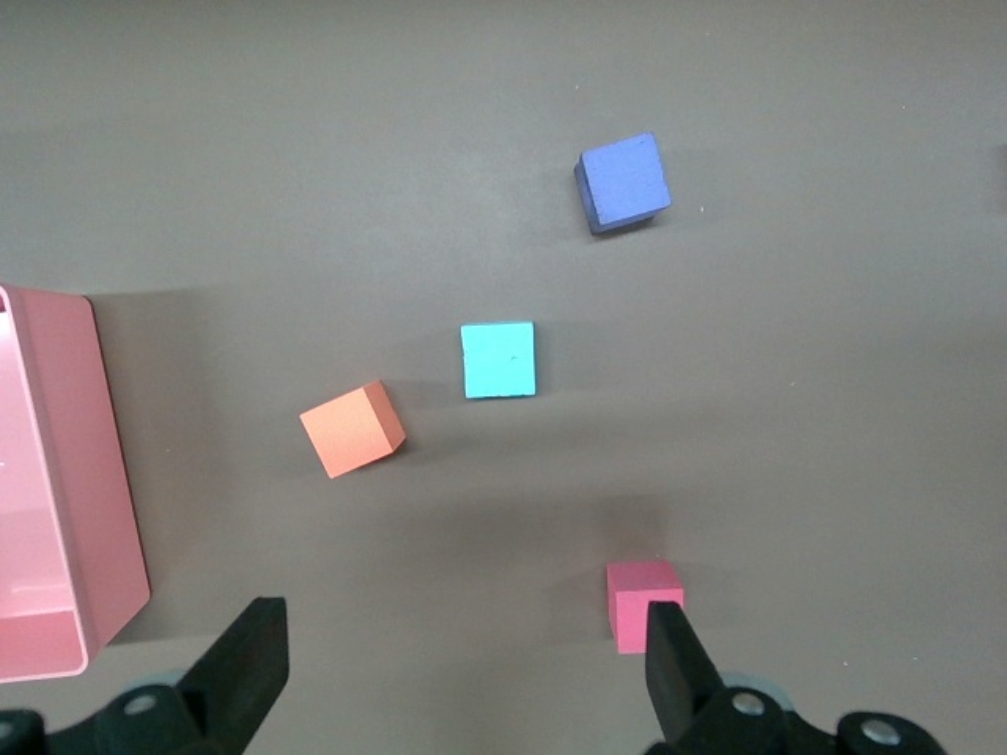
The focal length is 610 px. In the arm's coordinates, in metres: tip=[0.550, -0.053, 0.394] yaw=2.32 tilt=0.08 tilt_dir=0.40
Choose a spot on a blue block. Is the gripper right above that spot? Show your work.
Blue block: at (620, 176)
Where the gripper would land: (506, 394)
Error right in the image ≈ 0.092 m
Error up in the image ≈ 0.171 m
Image right, in the arm's axes = (cos(yaw), sin(yaw)) = (cos(2.32), sin(2.32)) = (-0.681, 0.732)
Image up, in the arm's axes = (-sin(yaw), cos(yaw)) = (-0.732, -0.681)
Move = error right × image right + error up × image up = 0.092 × (-0.681, 0.732) + 0.171 × (-0.732, -0.681) = (-0.188, -0.049) m
Target = tip + move = (0.550, -0.053) + (-0.188, -0.049) = (0.362, -0.102) m
Distance to move = √((-0.188)² + (-0.049)²) = 0.194 m
Lined up (within 0.02 m)? 0.194 ≥ 0.02, so no
